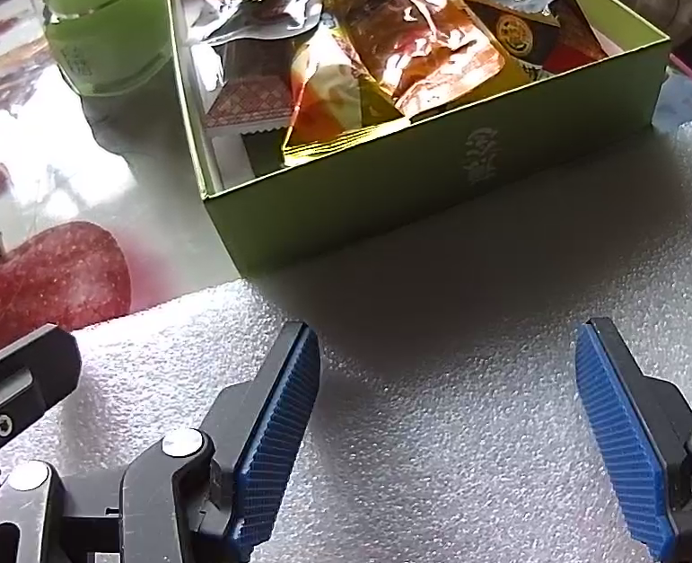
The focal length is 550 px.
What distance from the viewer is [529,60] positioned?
0.15m

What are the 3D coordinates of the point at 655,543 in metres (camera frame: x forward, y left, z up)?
(0.063, -0.041, -0.039)

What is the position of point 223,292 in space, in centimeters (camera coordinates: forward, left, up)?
(14.9, 3.4, -0.4)

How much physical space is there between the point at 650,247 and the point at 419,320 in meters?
0.07

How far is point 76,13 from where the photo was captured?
0.19m

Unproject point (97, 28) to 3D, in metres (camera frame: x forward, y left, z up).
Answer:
(0.196, 0.108, 0.098)

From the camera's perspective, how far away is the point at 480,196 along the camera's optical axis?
153 millimetres

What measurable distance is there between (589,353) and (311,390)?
0.192 ft

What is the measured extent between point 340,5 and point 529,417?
159 millimetres

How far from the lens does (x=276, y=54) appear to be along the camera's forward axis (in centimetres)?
18.3

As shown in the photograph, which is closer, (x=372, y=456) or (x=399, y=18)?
(x=372, y=456)

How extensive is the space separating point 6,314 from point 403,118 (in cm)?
14.7

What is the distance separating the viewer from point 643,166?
0.15 m

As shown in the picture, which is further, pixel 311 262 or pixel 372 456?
pixel 311 262

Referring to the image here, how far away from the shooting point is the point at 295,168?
0.422ft

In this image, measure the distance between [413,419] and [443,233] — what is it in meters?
0.05

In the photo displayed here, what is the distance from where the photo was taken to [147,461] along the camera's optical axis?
0.259ft

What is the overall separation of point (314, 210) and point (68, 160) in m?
0.13

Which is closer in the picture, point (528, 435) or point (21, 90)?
point (528, 435)

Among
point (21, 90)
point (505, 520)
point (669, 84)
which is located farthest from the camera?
point (21, 90)

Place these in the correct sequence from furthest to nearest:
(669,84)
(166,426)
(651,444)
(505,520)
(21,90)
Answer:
1. (21,90)
2. (669,84)
3. (166,426)
4. (505,520)
5. (651,444)

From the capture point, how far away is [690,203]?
0.14 m

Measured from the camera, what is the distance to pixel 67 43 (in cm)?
20.1
